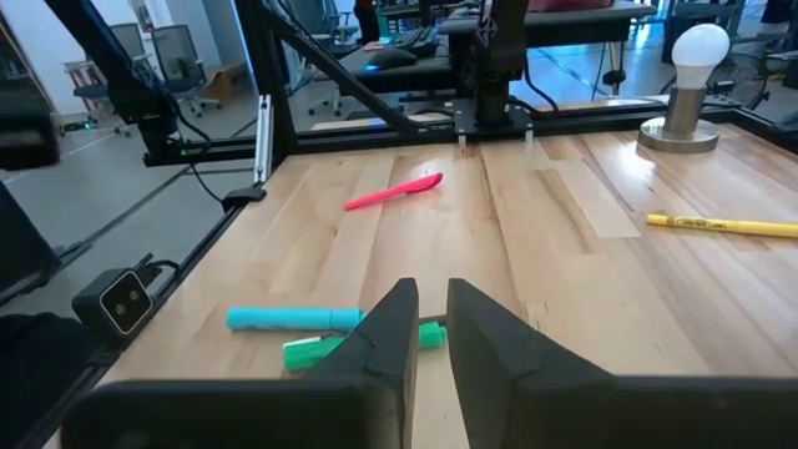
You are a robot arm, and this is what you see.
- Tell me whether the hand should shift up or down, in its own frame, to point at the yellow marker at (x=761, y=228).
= down
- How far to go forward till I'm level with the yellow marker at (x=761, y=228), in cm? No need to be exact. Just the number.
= 25
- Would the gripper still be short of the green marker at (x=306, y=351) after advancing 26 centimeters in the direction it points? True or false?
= false
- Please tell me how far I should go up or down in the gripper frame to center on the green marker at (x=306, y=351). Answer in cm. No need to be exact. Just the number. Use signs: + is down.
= 13
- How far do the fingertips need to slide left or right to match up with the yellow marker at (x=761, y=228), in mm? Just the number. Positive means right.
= 329
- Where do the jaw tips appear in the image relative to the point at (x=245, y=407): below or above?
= above
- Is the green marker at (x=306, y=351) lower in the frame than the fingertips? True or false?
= true
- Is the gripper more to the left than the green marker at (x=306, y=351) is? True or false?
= false
